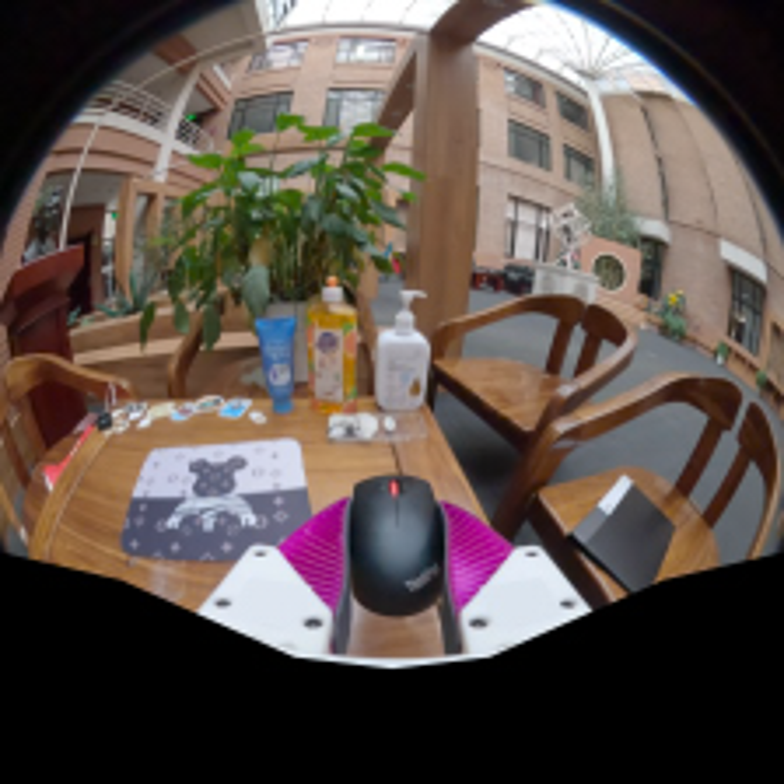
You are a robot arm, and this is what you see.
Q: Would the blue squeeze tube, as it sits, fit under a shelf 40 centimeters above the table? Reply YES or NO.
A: YES.
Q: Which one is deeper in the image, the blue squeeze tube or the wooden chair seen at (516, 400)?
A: Of the wooden chair seen at (516, 400) and the blue squeeze tube, the one with the larger depth is the wooden chair.
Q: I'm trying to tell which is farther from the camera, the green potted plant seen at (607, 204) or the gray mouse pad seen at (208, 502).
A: Of the two, the green potted plant seen at (607, 204) and the gray mouse pad seen at (208, 502), the farther is the green potted plant.
